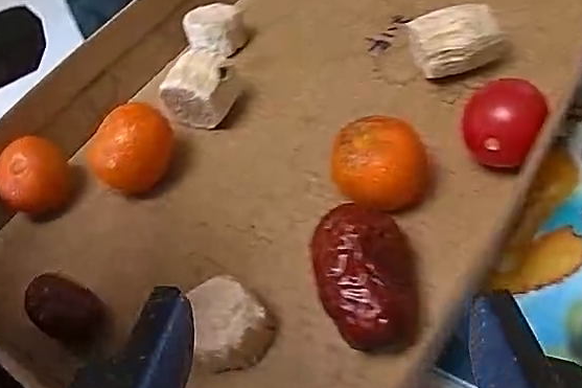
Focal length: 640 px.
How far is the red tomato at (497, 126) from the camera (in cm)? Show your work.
Actual size ~ 3.1 cm
Opposite edges: (479, 162), (523, 80)
Size in pixels = sqrt((523 - 479)**2 + (162 - 80)**2) = 93 px
Depth = focal length * actual size / size in pixels = 640 * 3.1 / 93 = 21.3 cm
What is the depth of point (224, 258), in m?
0.216
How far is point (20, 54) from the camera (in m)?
0.151
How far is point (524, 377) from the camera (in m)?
0.087
